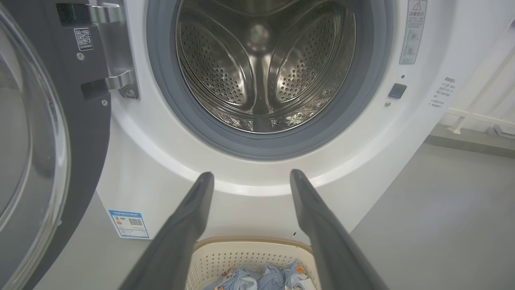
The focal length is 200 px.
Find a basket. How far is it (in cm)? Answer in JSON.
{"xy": [222, 254], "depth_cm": 41.8}
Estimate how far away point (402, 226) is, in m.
0.690
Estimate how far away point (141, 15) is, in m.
0.228
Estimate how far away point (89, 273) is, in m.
0.421
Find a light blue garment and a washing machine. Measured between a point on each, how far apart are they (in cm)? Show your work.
Light blue garment: pixel (272, 275), depth ≈ 40.4 cm
Washing machine: pixel (167, 90), depth ≈ 28.2 cm
Gap in the image plane ≈ 37.4 cm
Depth gap = 40.4 - 28.2 = 12.2 cm
Distance = √(gap in the image plane² + depth gap²) = √(37.4² + 12.2²) = 39.3 cm
